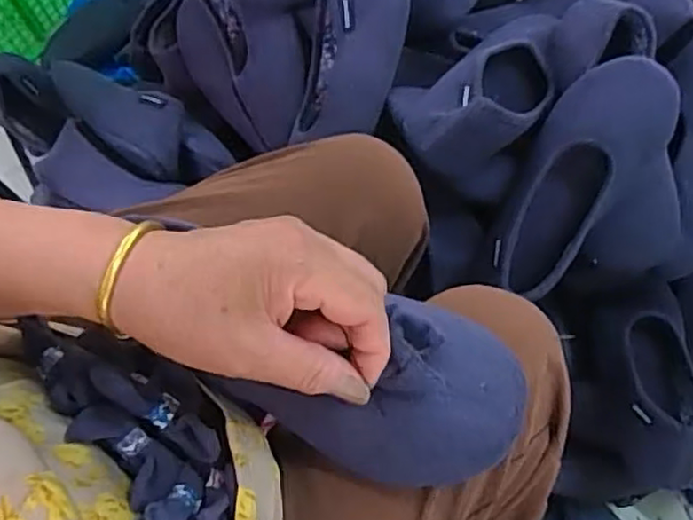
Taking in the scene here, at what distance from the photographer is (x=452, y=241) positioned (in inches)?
26.60

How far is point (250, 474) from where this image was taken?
0.328 meters

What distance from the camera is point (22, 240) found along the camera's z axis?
0.288 m

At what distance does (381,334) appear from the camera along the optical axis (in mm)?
296

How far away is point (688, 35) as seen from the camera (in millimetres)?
647

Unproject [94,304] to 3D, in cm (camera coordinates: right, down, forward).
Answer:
(-11.0, 2.0, 29.2)

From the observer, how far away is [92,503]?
30.4 centimetres

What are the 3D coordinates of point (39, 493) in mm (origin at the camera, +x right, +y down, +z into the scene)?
(-127, 97, 272)

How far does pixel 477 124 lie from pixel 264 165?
19.1 centimetres

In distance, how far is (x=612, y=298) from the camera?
717 millimetres

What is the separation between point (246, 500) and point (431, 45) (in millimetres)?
500

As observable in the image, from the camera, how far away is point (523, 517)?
419 mm

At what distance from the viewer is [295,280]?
0.908 ft

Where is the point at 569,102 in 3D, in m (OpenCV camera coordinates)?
(0.197, -0.137, 0.592)
